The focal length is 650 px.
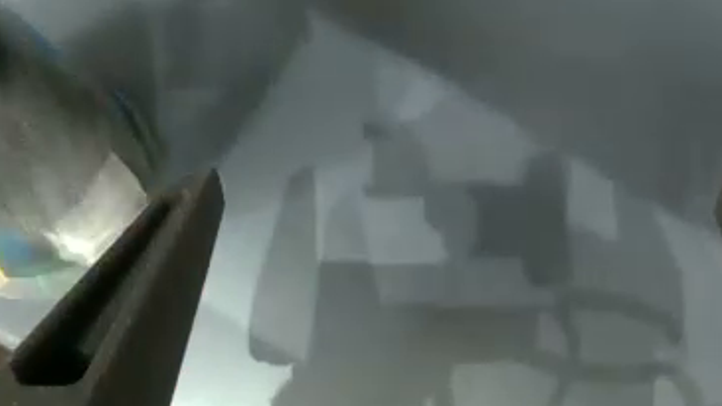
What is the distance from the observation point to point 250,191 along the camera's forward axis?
0.23 metres

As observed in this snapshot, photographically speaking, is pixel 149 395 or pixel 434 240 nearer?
pixel 149 395

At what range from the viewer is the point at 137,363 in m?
0.09

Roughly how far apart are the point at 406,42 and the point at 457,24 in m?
0.02

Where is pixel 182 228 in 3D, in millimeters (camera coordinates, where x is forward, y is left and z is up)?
(107, 28, -4)

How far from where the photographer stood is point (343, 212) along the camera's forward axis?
231 millimetres

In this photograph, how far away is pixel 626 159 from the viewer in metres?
0.24

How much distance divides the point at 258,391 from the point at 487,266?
0.09 m

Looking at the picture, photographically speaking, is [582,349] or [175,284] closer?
[175,284]

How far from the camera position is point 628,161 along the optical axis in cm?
23.9

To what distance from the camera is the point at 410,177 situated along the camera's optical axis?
23.4 cm

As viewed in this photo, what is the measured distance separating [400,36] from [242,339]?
125 mm

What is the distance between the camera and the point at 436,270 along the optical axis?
0.23 meters

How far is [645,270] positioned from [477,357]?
7.1 cm

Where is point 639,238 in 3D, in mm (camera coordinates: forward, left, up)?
(232, -104, -13)

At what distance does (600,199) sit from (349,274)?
0.10 metres

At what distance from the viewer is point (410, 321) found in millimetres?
222

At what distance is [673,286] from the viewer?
0.750ft

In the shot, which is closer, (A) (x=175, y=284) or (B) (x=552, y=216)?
(A) (x=175, y=284)

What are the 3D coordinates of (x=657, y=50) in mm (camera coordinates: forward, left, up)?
(249, -119, 61)

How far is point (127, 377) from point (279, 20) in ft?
0.60
